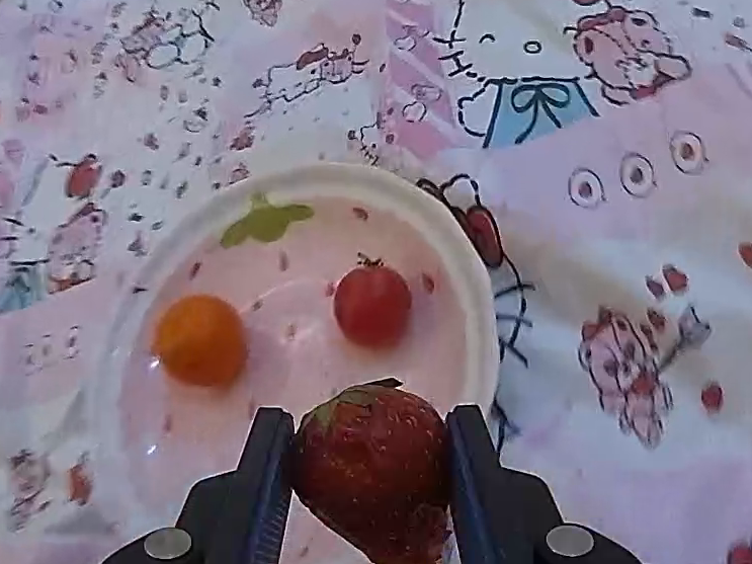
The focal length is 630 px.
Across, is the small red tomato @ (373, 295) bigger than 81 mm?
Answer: No
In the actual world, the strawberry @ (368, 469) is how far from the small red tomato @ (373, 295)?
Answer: Roughly 146 mm
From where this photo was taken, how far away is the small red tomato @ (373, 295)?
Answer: Roughly 251 mm
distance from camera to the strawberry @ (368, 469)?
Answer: Roughly 107 mm
